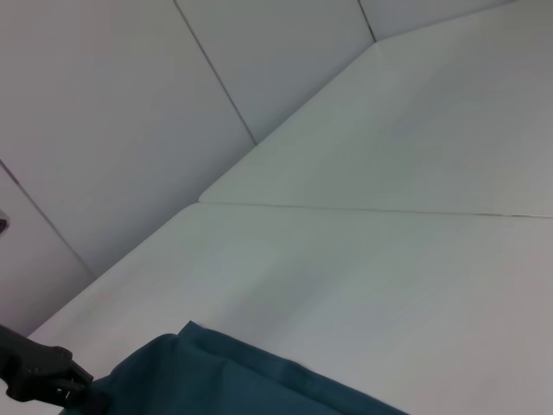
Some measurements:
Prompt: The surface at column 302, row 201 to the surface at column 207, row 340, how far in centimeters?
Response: That's roughly 25.1 centimetres.

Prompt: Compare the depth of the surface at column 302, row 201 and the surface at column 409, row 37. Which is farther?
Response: The surface at column 409, row 37 is the farther one.

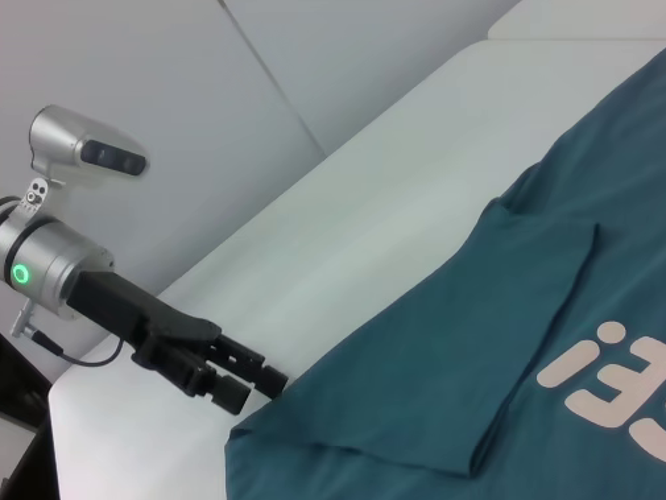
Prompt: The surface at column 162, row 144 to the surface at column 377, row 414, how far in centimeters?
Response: That's roughly 49.8 centimetres.

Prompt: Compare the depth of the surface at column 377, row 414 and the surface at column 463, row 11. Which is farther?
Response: The surface at column 463, row 11 is the farther one.

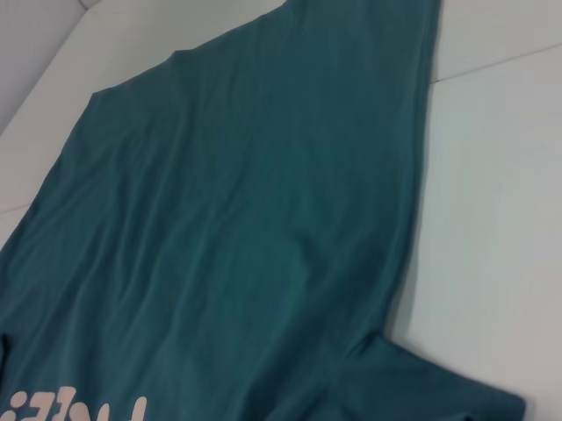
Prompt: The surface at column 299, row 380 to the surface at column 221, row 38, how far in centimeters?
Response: That's roughly 48.5 centimetres.

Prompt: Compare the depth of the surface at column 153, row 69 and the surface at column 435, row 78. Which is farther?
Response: The surface at column 153, row 69 is the farther one.

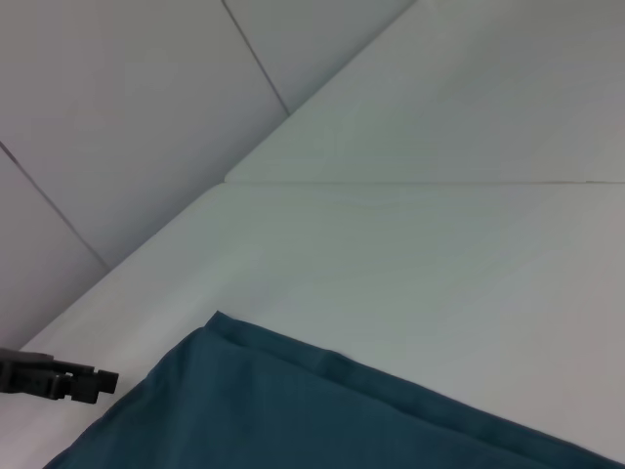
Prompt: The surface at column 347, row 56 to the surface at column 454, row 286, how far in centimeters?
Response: That's roughly 74.1 centimetres.

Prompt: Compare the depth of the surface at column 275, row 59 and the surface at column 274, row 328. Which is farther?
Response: The surface at column 275, row 59 is the farther one.

